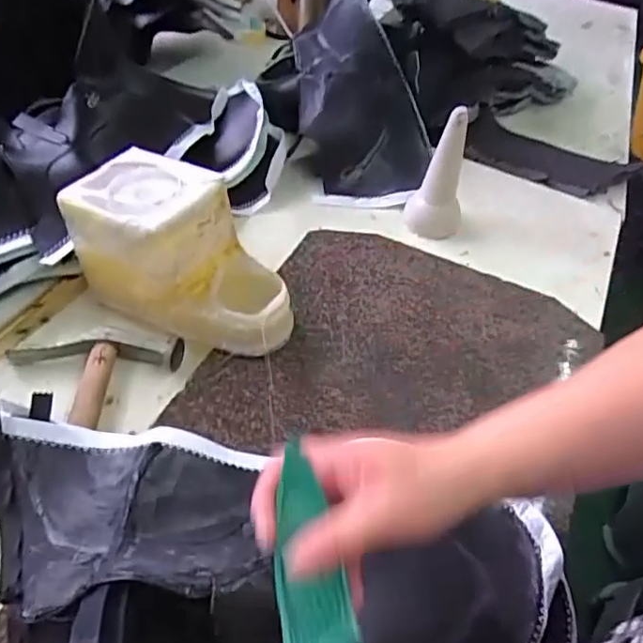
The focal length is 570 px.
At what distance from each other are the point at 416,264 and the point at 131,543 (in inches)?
16.38

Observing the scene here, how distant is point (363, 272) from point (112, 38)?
0.39 metres

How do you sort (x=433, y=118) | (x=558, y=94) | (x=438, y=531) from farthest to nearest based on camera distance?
(x=558, y=94), (x=433, y=118), (x=438, y=531)

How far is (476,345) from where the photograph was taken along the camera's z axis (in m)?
0.57

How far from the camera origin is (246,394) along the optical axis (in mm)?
503

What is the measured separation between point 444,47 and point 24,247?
0.66 metres

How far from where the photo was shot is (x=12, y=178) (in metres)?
0.58

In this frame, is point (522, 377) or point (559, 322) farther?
point (559, 322)

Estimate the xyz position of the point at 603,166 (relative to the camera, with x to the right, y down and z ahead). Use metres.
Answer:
(0.458, -0.251, 0.913)

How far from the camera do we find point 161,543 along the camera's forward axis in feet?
1.22

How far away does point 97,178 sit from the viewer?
0.52 m

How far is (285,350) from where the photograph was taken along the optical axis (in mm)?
540

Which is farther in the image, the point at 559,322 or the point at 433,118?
the point at 433,118

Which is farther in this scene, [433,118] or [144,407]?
[433,118]

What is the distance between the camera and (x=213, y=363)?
524 millimetres

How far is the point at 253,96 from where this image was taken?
29.34 inches

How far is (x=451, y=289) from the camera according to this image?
61.8 cm

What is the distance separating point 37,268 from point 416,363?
0.38 metres

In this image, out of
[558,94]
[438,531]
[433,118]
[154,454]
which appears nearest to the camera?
[438,531]

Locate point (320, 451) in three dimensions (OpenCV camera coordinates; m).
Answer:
(0.000, 0.075, 0.324)

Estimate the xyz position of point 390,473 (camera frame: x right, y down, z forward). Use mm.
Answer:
(39, 86, 317)

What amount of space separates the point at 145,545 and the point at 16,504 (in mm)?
110

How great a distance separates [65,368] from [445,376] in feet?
1.16
